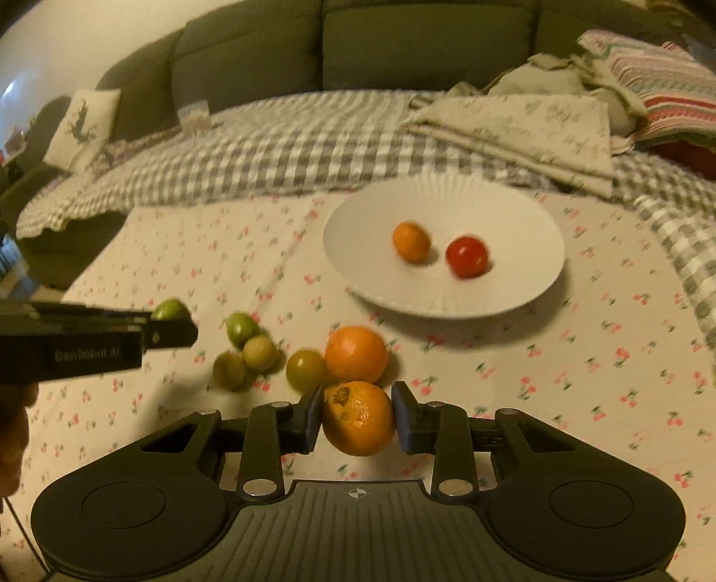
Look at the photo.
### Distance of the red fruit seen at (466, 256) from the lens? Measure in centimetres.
26.3 cm

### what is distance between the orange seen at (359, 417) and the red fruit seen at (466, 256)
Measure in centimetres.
19.0 cm

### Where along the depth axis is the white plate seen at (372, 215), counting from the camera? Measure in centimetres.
32.6 cm

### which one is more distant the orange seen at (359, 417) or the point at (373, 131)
the point at (373, 131)

